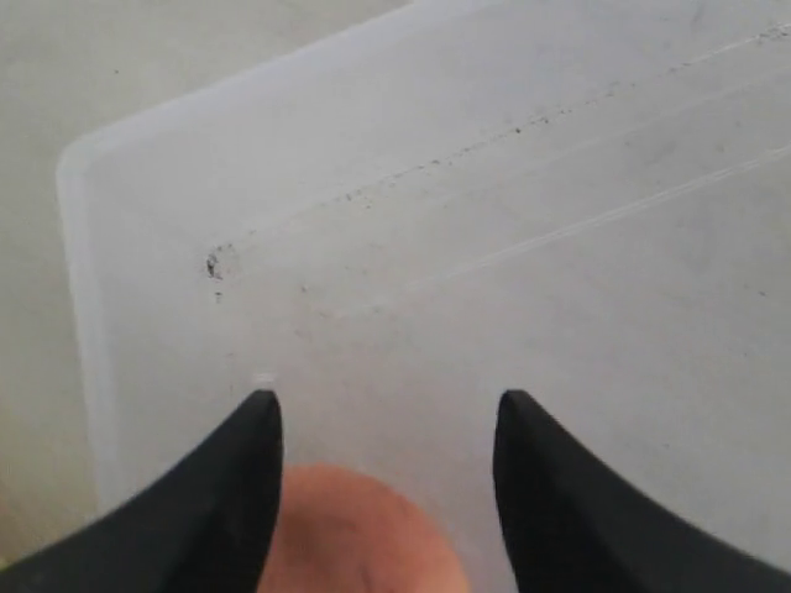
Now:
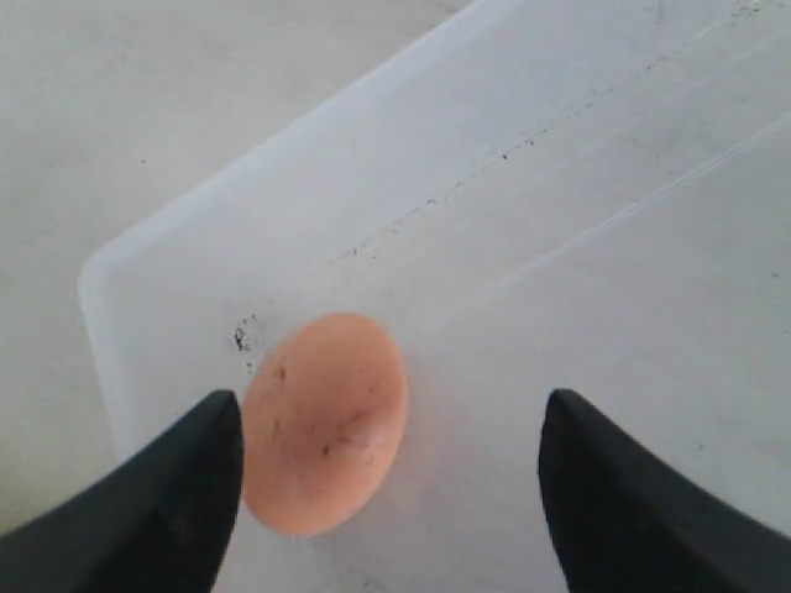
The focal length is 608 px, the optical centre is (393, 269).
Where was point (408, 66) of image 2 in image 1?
[417, 25]
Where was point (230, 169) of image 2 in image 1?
[210, 95]
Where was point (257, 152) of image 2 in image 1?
[243, 83]
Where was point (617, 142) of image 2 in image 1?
[614, 144]
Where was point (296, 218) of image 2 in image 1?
[273, 159]
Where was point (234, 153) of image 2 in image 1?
[217, 79]
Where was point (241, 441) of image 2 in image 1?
on the gripper
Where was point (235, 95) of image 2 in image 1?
[228, 19]
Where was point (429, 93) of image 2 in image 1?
[434, 57]
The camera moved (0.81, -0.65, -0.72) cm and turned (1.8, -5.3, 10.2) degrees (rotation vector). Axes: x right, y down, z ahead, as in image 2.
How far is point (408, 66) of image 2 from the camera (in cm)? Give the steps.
Same point in image 1: (417, 25)
Lens distortion: small
Without the rotation = (417, 25) rotated by (-1.8, 5.3, -10.2) degrees = (431, 40)
Disparity in y = 40 - 66 = -26 px
Pixels from centre = 40 - 269 = -229 px
Depth = (focal length · move down - pixels from centre · move ahead) / disparity = (608 · (-0.65) - (-229) · (-0.72)) / (-26) = (-395.2 - 164.88) / (-26) = -560.08 / (-26) = 21.5 cm
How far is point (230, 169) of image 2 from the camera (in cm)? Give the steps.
Same point in image 1: (210, 95)
Lens distortion: small
Without the rotation = (210, 95) rotated by (-1.8, 5.3, -10.2) degrees = (246, 148)
Disparity in y = 148 - 169 = -21 px
Pixels from centre = 148 - 269 = -121 px
Depth = (focal length · move down - pixels from centre · move ahead) / disparity = (608 · (-0.65) - (-121) · (-0.72)) / (-21) = (-395.2 - 87.12) / (-21) = -482.32 / (-21) = 23.0 cm
